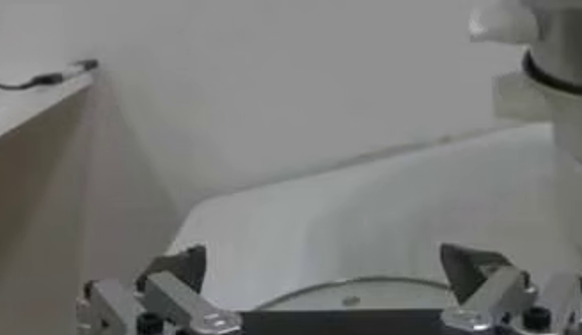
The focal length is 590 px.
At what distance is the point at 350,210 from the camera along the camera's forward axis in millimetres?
653

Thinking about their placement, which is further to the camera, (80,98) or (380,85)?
(80,98)

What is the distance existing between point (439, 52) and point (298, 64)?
0.567 feet

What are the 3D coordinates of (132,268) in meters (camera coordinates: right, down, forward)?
(-0.237, 0.149, 0.884)

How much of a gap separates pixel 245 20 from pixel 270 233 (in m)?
0.26

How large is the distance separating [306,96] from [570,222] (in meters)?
0.39

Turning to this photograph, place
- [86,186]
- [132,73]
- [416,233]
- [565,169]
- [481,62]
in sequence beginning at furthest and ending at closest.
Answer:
[86,186], [132,73], [481,62], [416,233], [565,169]

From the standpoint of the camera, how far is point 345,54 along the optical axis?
2.363 feet

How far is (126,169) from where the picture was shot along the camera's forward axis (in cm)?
82.2

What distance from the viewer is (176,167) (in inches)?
31.95

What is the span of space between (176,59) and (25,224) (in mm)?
357

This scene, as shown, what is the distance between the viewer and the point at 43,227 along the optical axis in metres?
0.88

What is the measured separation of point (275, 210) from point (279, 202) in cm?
2.1

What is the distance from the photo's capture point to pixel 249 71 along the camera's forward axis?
2.443 ft

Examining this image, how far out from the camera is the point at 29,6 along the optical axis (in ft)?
2.46

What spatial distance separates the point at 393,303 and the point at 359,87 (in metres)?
0.34

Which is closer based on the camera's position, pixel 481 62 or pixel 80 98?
pixel 481 62

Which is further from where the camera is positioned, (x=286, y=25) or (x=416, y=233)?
(x=286, y=25)

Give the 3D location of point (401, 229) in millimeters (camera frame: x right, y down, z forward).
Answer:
(108, 60, 579)

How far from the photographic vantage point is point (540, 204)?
546mm

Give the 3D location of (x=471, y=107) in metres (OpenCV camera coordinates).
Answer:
(0.224, -0.076, 0.726)

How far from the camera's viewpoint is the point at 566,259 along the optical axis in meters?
0.46

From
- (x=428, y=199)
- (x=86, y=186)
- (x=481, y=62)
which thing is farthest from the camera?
(x=86, y=186)
